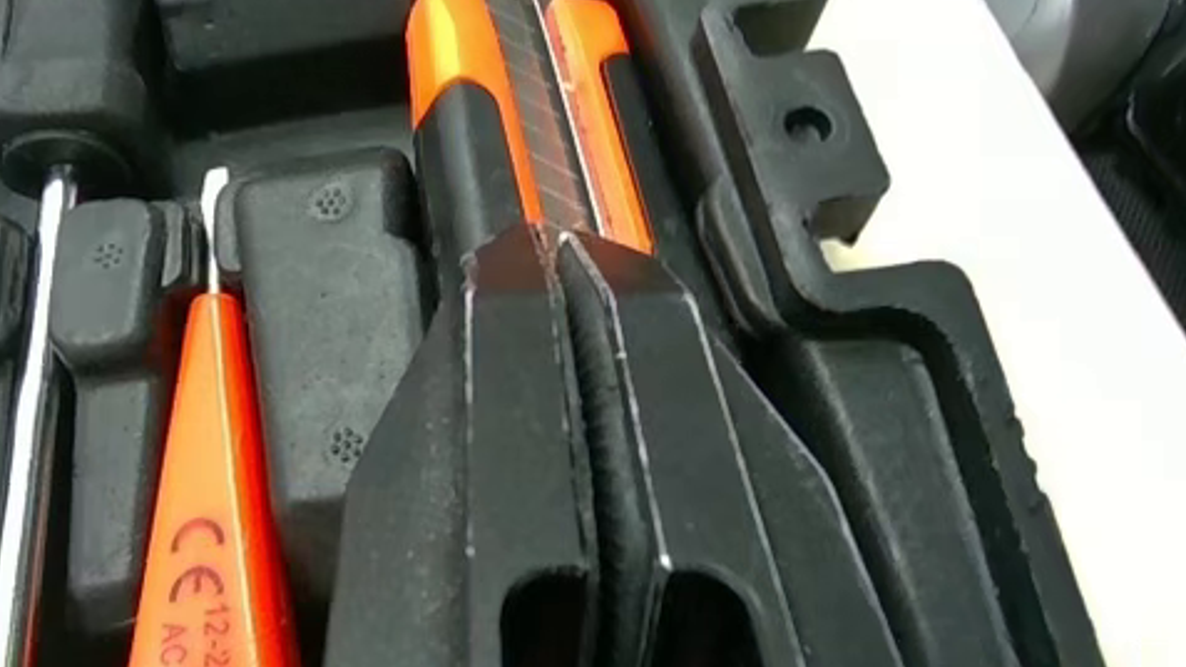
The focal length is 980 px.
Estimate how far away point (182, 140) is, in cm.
14.2
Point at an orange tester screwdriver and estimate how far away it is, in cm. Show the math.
Position in the image: (518, 58)
Edge pixels: (412, 96), (630, 70)
Size in the image = √((630 - 412)² + (96 - 70)²) = 220 px
True size ≈ 2.8 cm
Depth = focal length × true size / size in the image = 980 × 2.8 / 220 = 12.5 cm
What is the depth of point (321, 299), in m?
0.11
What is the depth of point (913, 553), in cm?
8.8
